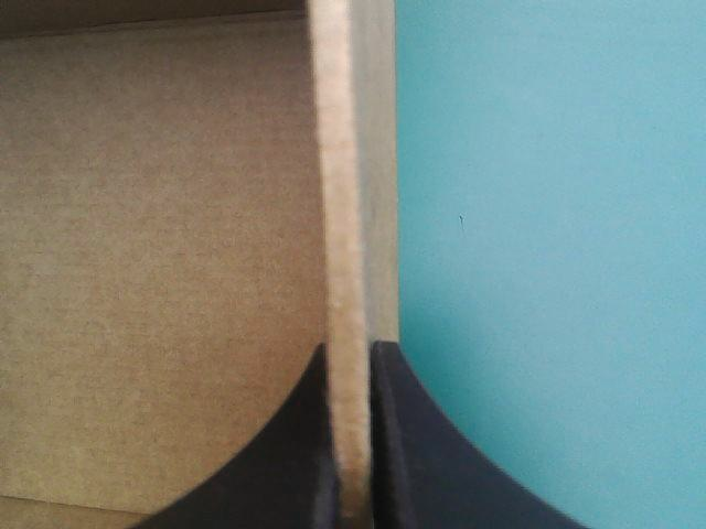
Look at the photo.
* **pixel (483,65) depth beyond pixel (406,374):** 34 cm
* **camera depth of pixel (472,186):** 41 cm
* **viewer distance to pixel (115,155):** 18 cm
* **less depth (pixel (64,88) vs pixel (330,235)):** Pixel (330,235)
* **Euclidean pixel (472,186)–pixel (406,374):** 33 cm
